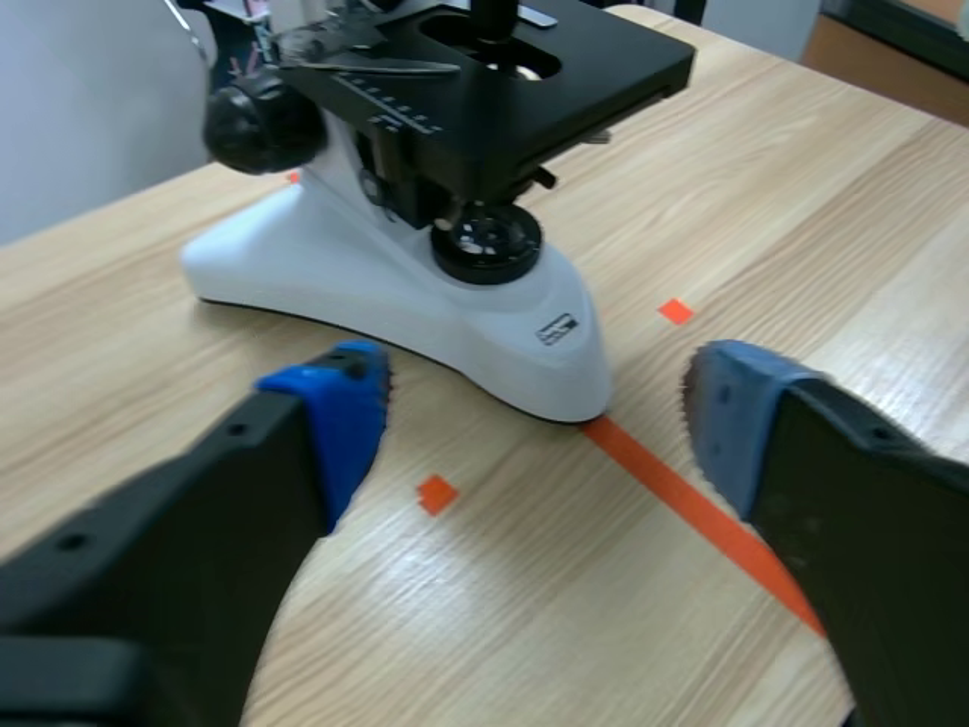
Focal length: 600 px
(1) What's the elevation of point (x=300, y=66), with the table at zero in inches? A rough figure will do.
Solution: around 7 inches
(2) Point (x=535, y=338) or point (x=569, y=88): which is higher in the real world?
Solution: point (x=569, y=88)
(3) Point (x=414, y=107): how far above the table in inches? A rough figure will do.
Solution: around 7 inches
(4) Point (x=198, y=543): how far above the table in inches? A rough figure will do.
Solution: around 9 inches
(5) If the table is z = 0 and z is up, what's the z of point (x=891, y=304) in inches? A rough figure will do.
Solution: around 0 inches
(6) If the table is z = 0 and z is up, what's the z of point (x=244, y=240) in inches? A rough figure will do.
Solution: around 2 inches
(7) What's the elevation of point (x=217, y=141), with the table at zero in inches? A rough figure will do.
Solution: around 5 inches
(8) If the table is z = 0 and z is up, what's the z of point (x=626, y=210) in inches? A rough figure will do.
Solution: around 0 inches
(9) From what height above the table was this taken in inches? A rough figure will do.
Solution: around 12 inches
